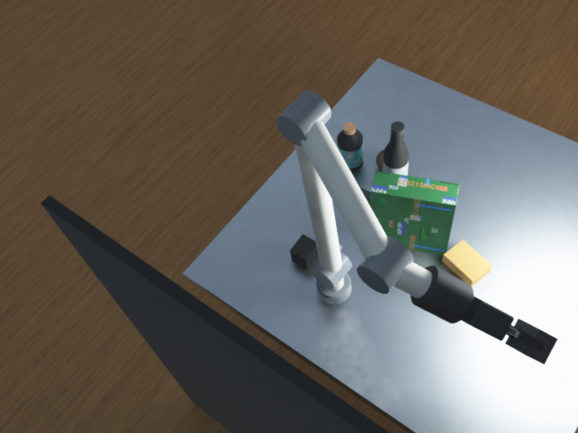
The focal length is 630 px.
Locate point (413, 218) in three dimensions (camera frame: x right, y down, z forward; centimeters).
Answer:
(27.1, 0.4, 137.9)

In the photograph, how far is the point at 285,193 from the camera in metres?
1.620

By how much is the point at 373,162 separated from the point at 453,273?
0.369 metres

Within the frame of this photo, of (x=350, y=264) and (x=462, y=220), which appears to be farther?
(x=462, y=220)

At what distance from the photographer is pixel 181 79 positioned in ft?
9.056

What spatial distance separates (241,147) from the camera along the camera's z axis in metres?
2.515

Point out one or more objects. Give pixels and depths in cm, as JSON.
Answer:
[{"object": "block", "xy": [304, 252], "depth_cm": 146.0}, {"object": "box", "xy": [467, 263], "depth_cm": 142.4}, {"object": "bottle", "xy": [351, 146], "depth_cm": 155.4}]

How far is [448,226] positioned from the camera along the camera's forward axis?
1.369 meters

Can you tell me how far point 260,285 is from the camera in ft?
4.867

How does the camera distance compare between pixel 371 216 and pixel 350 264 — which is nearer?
pixel 371 216

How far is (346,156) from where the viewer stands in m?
1.587

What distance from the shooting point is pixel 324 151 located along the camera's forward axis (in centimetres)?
96.5

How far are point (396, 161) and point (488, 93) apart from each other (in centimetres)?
125.9

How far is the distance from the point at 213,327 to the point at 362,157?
83.2cm

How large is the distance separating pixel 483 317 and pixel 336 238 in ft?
1.249

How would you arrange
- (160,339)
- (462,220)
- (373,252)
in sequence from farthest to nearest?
1. (462,220)
2. (160,339)
3. (373,252)

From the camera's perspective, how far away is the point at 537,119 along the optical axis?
2437 millimetres

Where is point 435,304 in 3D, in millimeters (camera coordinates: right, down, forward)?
(220, 133, 956)
